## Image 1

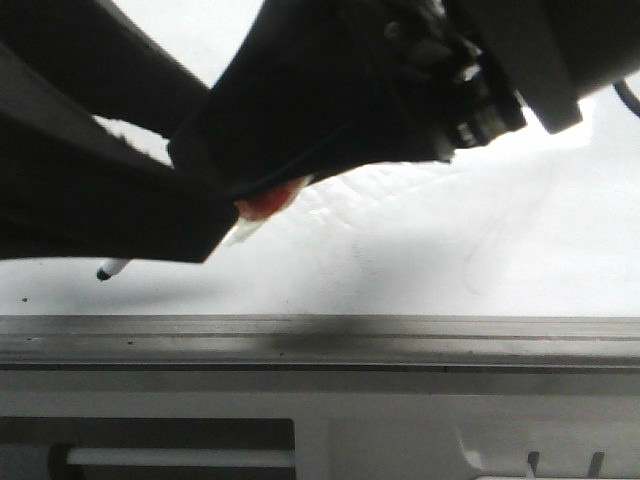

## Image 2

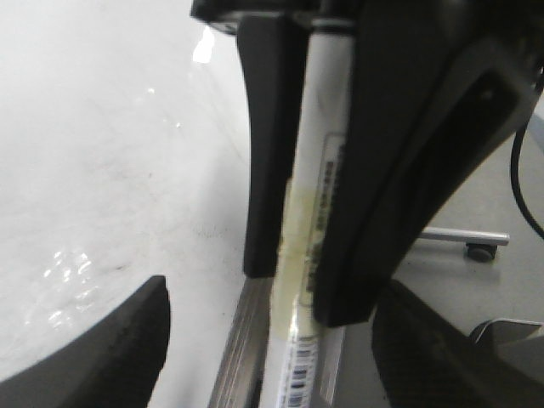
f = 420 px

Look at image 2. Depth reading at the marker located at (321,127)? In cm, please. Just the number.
10.1
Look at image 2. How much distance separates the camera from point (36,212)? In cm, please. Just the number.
19.0
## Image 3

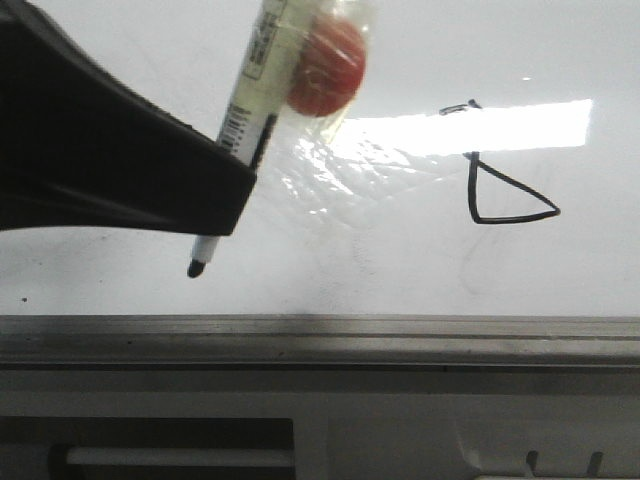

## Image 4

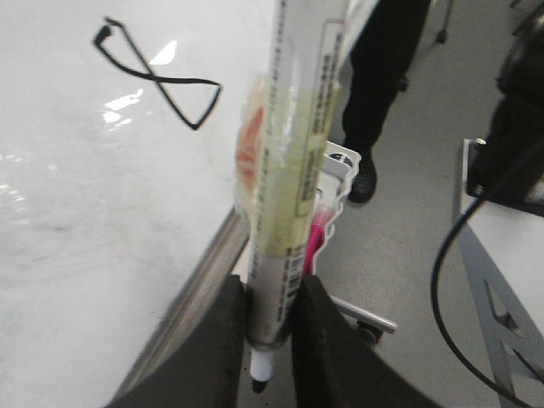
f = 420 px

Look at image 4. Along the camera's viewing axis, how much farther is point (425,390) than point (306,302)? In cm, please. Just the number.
98.0
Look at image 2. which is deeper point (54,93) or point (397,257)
point (54,93)
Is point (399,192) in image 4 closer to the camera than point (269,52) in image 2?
No.
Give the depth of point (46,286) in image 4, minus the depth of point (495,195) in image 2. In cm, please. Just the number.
-102.3
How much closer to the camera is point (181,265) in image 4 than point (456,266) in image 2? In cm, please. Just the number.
88.3
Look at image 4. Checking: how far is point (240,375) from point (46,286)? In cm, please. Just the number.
12.0
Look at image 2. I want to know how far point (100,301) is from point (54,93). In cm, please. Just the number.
10.5
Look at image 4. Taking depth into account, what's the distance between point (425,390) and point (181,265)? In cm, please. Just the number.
107.4
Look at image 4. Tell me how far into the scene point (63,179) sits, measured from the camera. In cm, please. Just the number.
18.2
